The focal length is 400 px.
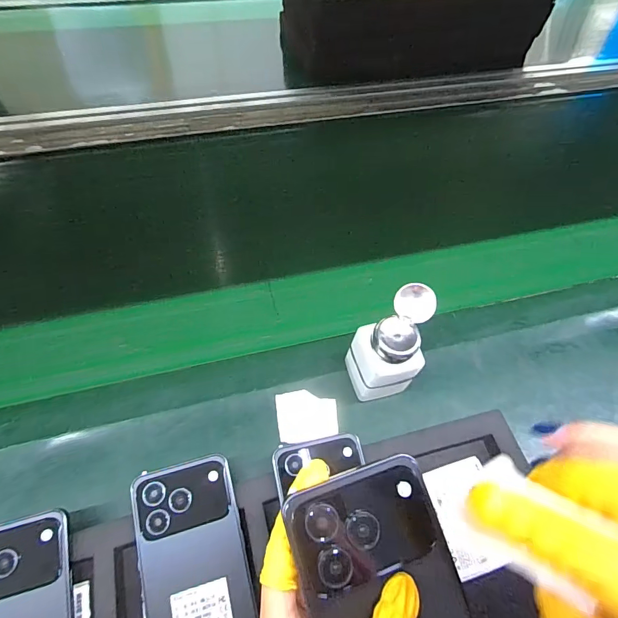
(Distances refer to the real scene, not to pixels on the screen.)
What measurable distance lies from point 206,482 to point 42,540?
118 millimetres

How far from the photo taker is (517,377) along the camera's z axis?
0.43m

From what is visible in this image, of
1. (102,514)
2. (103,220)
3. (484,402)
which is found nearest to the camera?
(102,514)

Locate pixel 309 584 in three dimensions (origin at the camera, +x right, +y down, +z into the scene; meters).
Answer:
(0.000, 0.131, 0.192)

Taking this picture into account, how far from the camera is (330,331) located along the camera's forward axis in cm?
45.7

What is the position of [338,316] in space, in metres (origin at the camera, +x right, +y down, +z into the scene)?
(0.035, 0.008, 0.472)

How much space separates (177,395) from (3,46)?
1077mm

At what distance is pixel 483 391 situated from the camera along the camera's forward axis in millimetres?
425

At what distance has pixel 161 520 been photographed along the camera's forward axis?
30.4cm

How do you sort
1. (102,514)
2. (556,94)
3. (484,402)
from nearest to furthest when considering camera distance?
(102,514)
(484,402)
(556,94)

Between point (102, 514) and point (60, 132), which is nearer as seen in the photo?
point (102, 514)

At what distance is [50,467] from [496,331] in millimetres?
476

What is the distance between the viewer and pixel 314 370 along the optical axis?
1.398 ft

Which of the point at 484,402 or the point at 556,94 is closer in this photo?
the point at 484,402

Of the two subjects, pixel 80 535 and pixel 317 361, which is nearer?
pixel 80 535

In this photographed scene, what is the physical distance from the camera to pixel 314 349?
44.0 cm

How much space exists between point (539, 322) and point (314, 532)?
15.89 inches

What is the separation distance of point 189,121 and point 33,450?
52.8 cm

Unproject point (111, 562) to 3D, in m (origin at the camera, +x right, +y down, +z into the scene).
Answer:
(-0.149, 0.191, 0.304)

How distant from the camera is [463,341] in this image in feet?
1.50

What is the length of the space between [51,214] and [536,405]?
71.0cm

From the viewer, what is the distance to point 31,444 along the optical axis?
37.0cm

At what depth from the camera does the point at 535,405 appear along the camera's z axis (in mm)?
422
